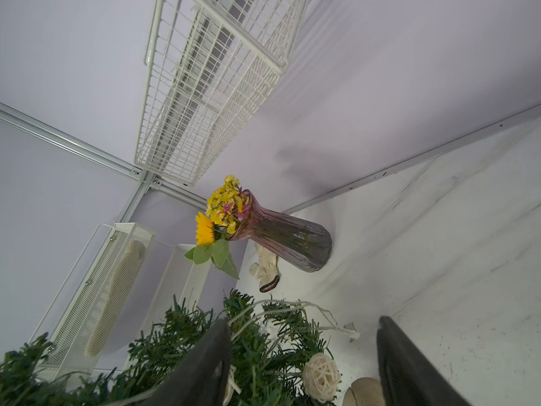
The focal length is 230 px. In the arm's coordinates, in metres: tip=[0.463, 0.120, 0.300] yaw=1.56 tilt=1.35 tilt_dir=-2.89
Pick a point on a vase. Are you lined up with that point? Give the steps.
Vase: at (294, 237)
Where the gripper would land, going straight down: (513, 395)
Offset right in the image ≈ -0.220 m
Offset up in the image ≈ 0.240 m
Image right, in the arm's axes = (cos(yaw), sin(yaw)) = (cos(1.56), sin(1.56)) = (0.011, 1.000)
Image up, in the arm's axes = (-sin(yaw), cos(yaw)) = (-1.000, 0.011)
Move = offset right * image right + offset up * image up = -0.220 * (0.011, 1.000) + 0.240 * (-1.000, 0.011) = (-0.242, -0.217) m
Goal = tip + move = (0.463, 0.120) + (-0.242, -0.217) = (0.221, -0.097) m
Length of the move = sqrt((-0.242)^2 + (-0.217)^2) = 0.325 m
Lined up (within 0.02 m)? 0.325 >= 0.02, so no
